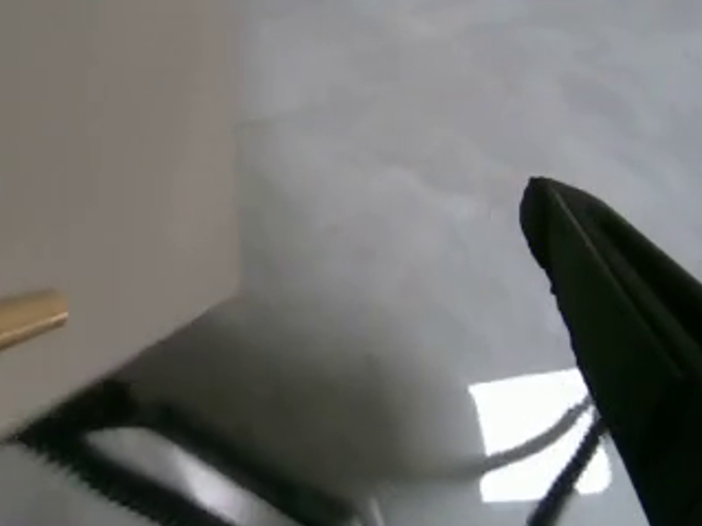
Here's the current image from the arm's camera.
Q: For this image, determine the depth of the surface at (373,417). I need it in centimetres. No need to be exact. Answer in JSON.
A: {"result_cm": 74}
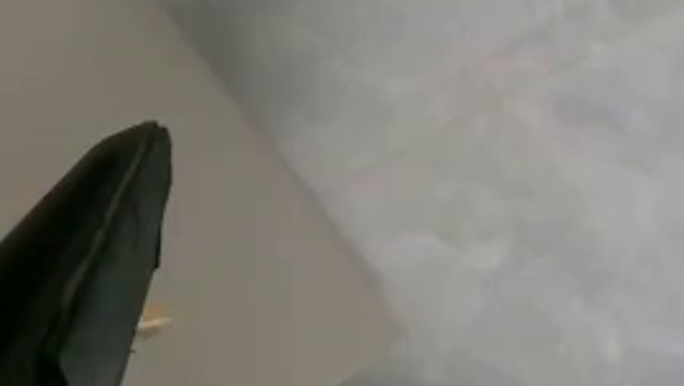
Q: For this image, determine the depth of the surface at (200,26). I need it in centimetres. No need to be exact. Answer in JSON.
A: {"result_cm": 82}
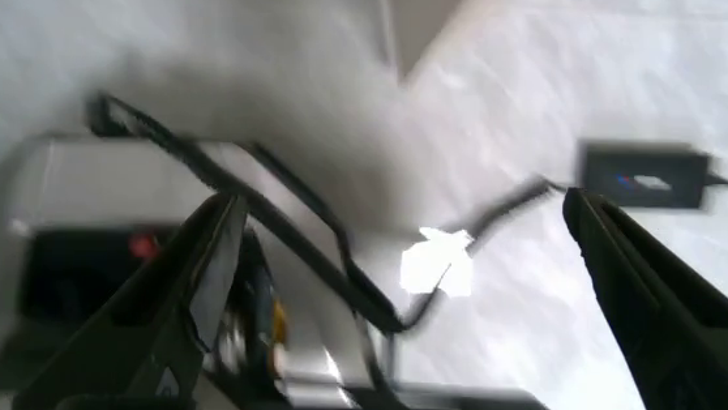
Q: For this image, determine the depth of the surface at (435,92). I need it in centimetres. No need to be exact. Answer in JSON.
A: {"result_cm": 69}
